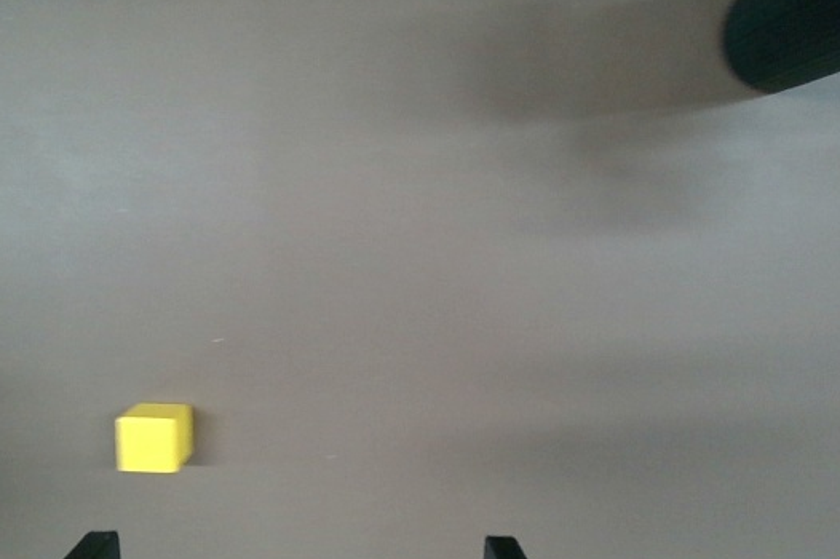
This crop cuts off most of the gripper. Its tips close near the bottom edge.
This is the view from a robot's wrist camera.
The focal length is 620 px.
the block at pixel column 154, row 438 L/R of the jaws:
Left
tool tip to the block at pixel column 154, row 438 along axis:
14.2 inches
